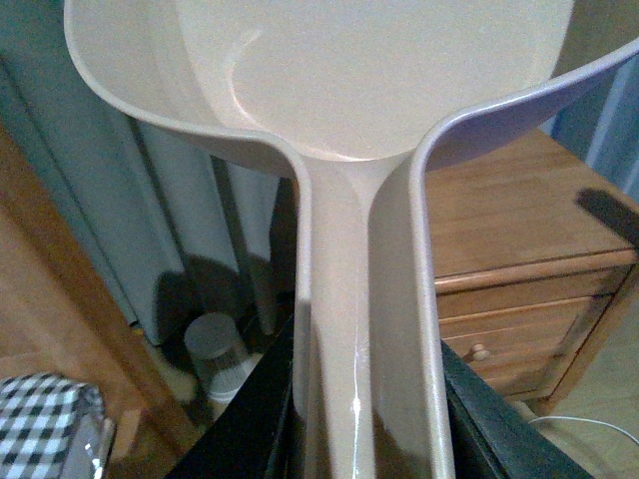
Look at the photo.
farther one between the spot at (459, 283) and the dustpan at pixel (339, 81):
The spot at (459, 283)
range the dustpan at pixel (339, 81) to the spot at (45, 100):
629 millimetres
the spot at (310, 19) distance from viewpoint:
178 millimetres
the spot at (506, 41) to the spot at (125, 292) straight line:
890 millimetres
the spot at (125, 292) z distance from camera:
871 millimetres
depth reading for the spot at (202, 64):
183 millimetres
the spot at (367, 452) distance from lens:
82 millimetres
